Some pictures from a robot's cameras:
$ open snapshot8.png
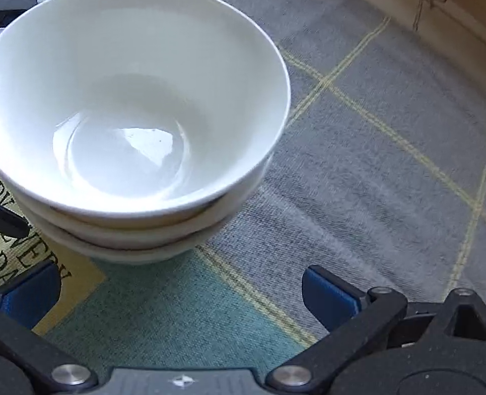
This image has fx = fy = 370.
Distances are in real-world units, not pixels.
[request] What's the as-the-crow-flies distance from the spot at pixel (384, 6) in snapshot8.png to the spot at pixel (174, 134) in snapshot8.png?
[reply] It's about 0.344 m.
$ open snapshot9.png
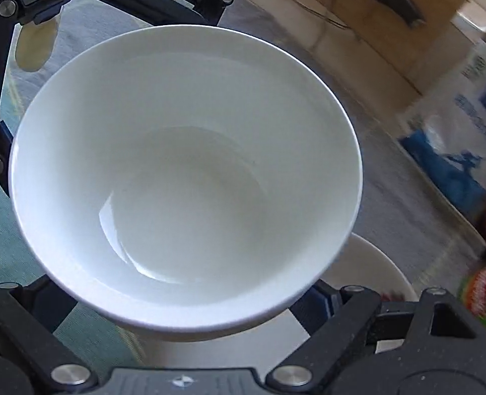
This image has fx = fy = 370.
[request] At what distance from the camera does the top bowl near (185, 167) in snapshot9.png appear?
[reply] Its depth is about 0.142 m.
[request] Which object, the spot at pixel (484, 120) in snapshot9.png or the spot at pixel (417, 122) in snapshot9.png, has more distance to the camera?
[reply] The spot at pixel (417, 122) in snapshot9.png, by depth.
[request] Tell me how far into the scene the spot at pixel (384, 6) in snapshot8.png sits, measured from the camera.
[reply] Depth: 0.358 m.
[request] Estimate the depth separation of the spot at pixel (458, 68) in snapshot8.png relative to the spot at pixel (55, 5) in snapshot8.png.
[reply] by 0.209 m
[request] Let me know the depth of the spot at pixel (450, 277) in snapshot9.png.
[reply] The depth is 0.315 m.
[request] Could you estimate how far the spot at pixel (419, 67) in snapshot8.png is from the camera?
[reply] Depth: 0.311 m.
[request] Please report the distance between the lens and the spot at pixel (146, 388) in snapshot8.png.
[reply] 0.053 m or so.
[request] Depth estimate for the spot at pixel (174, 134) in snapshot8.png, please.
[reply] I'd say 0.138 m.
